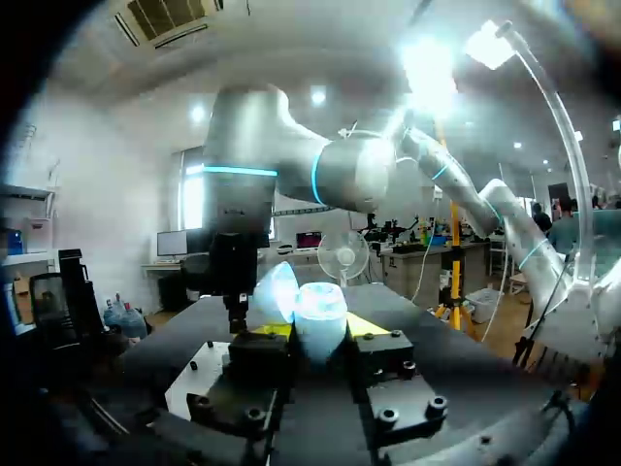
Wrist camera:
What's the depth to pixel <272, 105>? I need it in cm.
18.8
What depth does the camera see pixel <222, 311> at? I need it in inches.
21.1
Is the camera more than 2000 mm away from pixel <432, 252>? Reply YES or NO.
NO
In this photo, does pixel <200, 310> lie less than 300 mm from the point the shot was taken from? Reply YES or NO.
NO
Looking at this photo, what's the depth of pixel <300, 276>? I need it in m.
2.354
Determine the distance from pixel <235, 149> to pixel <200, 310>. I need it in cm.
55.0
